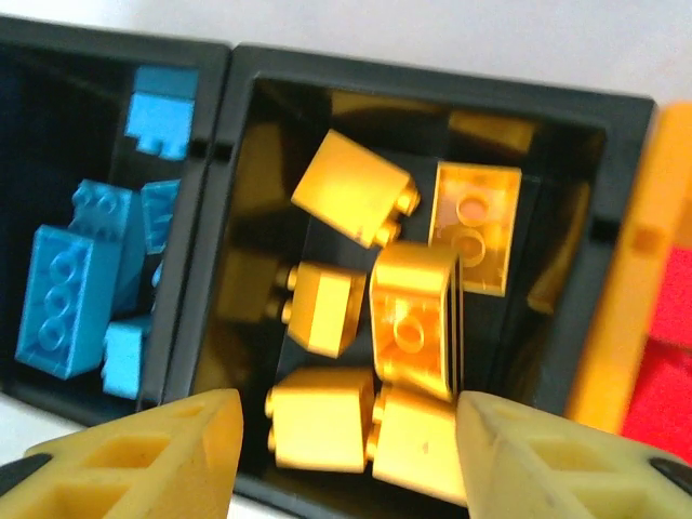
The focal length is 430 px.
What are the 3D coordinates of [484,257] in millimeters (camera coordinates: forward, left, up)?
(172, -57, 1)

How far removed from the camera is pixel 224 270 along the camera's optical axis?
14.3 centimetres

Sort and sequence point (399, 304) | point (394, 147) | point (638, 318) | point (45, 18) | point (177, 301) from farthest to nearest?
point (45, 18), point (394, 147), point (399, 304), point (177, 301), point (638, 318)

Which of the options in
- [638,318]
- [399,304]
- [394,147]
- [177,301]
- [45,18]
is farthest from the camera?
[45,18]

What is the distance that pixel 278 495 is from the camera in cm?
17.2

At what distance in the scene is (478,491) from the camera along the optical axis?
0.080 m

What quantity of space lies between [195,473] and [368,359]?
135mm

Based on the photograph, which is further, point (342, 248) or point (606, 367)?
point (342, 248)

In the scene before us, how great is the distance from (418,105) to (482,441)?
0.092 m

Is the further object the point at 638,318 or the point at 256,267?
the point at 256,267

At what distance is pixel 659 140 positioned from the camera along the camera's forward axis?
4.09 inches

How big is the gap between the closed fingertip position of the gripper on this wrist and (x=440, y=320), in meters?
0.072

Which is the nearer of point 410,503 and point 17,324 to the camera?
point 410,503

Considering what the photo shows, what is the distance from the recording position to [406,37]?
7.71 inches

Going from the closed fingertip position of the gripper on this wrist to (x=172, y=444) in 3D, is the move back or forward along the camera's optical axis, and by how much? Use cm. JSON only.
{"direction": "back", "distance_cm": 2.6}

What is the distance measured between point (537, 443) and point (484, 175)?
117 mm

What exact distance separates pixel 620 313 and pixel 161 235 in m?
0.188

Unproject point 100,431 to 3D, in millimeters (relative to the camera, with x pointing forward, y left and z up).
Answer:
(71, 41, -29)

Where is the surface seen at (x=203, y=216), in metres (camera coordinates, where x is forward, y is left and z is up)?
(0.137, 0.045, 0.014)

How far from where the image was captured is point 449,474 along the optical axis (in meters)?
0.161

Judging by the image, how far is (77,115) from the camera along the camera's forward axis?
0.689 feet

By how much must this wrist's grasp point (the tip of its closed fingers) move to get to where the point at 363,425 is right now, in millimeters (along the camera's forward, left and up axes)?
(78, -7, -34)

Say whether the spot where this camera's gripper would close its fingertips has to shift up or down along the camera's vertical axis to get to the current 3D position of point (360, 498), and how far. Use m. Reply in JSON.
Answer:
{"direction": "down", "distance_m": 0.065}

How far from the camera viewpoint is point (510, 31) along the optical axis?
18.4 centimetres

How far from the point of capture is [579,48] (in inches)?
6.99

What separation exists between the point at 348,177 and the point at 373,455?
0.371 ft
